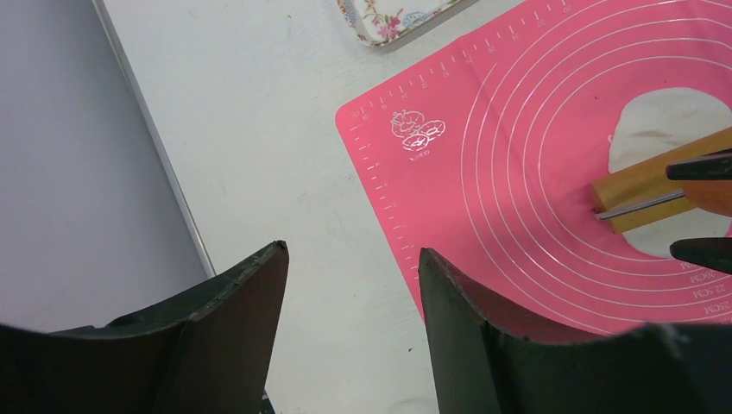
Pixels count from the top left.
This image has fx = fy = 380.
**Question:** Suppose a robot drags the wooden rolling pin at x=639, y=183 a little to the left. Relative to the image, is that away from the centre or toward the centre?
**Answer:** toward the centre

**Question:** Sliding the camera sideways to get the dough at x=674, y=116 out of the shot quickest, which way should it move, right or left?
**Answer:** left

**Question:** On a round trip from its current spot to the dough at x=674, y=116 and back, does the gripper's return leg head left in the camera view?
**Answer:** yes

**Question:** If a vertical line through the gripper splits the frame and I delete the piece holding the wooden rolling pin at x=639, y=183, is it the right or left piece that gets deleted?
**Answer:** right

